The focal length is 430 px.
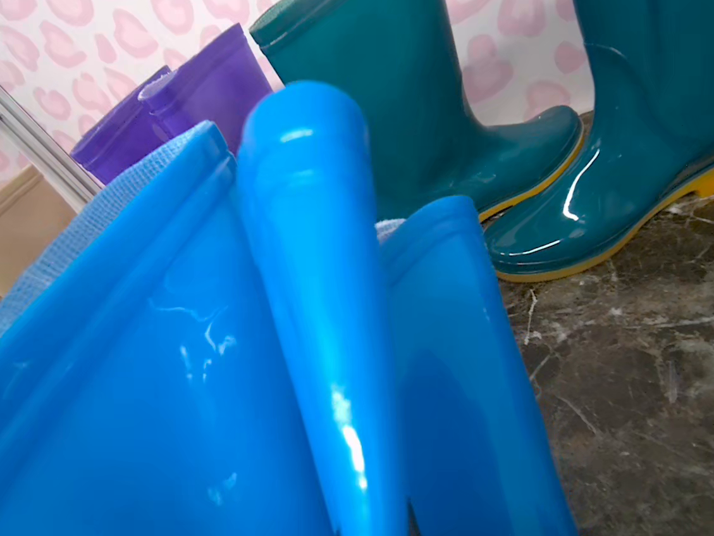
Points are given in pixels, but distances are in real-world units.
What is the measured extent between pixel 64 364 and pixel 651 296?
36.4cm

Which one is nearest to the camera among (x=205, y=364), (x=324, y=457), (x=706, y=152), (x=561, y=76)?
(x=324, y=457)

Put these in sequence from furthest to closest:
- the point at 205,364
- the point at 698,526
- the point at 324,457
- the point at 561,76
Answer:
the point at 561,76
the point at 698,526
the point at 205,364
the point at 324,457

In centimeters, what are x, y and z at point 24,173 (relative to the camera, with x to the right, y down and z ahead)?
(-40.2, -10.7, 53.2)

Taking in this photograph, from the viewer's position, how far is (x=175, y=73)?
35.4 centimetres

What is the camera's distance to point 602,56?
28.7 centimetres

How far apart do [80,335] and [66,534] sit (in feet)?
0.128

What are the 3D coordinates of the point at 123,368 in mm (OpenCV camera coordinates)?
(-53, 22, 99)

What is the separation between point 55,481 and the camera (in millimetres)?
91

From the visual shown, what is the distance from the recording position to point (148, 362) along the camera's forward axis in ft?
0.334

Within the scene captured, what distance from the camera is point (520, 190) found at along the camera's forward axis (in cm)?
44.6

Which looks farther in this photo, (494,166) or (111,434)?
(494,166)

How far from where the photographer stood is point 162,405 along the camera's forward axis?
4.05 inches

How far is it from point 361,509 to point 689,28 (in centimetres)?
33.1

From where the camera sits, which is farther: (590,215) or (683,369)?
(590,215)

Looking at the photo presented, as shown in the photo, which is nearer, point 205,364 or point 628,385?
point 205,364

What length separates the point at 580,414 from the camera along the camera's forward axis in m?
0.287

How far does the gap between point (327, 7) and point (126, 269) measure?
0.891 ft

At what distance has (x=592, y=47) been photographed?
0.290 m

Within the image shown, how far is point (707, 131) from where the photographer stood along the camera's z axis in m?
0.299

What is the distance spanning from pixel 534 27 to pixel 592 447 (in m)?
0.443

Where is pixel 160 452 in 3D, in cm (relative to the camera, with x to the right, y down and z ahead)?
(-4.6, 4.1, 10.2)
